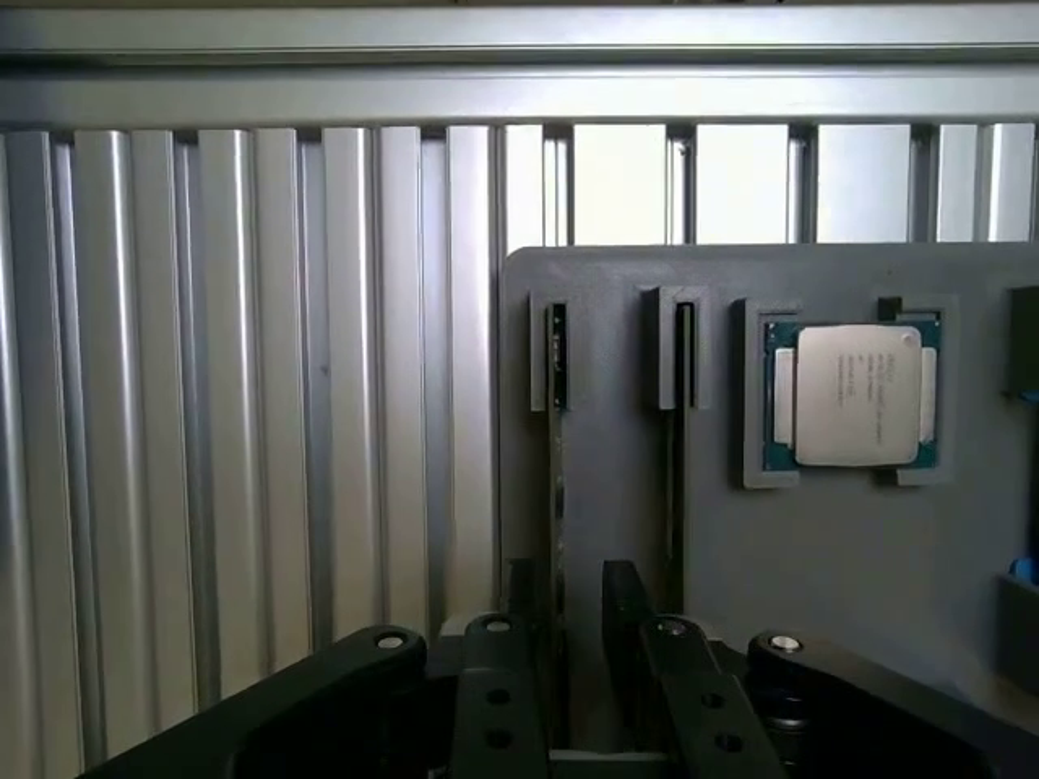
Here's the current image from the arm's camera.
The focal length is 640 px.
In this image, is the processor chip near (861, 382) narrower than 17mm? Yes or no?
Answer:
no
